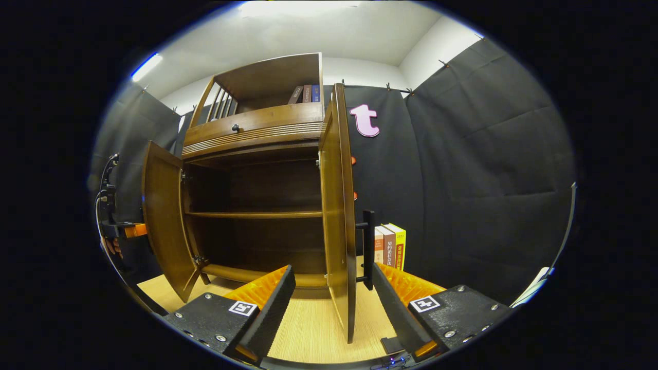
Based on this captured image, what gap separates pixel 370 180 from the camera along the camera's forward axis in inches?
41.52

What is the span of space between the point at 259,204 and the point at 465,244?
4.023 ft

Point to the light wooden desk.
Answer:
(308, 334)

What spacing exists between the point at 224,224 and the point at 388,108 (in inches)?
57.65

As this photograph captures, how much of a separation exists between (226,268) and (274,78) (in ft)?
3.741

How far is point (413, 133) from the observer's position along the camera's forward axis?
1.093m

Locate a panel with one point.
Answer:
(161, 216)

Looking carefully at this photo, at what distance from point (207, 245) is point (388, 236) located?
2.619 ft

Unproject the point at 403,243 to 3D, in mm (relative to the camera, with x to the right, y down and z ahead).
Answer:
(265, 227, 530)

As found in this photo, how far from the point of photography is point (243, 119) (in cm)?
48.1

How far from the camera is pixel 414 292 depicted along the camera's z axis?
0.082 m

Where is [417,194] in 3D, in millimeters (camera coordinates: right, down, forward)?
(619, 44, 1056)

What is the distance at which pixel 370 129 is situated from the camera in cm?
107.4

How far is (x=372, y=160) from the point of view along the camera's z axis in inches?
41.84

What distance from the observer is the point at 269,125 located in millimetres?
474

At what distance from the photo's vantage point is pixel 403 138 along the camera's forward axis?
3.558ft

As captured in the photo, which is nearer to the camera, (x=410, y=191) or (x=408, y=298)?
(x=408, y=298)

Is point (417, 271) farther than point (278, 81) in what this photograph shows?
Yes

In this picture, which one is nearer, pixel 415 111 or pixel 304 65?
pixel 304 65
